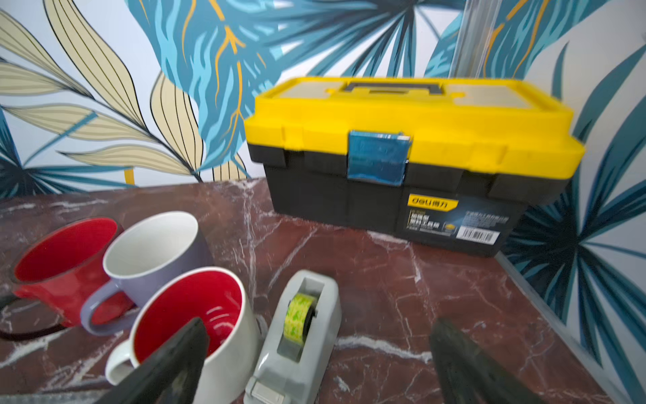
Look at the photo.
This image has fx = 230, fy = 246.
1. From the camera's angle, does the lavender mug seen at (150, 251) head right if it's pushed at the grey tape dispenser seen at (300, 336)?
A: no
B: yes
B: yes
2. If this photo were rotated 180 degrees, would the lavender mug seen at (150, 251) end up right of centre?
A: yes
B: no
A: yes
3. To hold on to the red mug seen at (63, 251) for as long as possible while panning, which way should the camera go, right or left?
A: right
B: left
B: left
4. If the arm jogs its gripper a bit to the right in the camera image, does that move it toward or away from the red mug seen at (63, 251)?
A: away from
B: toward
A: away from
